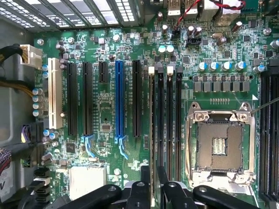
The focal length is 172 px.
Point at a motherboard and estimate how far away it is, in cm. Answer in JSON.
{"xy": [104, 109], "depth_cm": 21.4}
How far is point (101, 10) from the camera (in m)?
0.173
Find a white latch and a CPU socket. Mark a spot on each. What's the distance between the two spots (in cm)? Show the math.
White latch: pixel (152, 69), depth: about 18.7 cm
CPU socket: pixel (219, 144), depth: about 19.8 cm
Offset in the image plane: about 11.5 cm
Depth offset = 19.8 - 18.7 = 1.1 cm
Distance = sqrt(offset in the image plane^2 + depth offset^2) = sqrt(11.5^2 + 1.1^2) = 11.6 cm
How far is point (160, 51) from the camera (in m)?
0.196
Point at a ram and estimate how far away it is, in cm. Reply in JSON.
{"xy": [152, 130], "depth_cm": 20.4}
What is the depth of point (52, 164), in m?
0.225
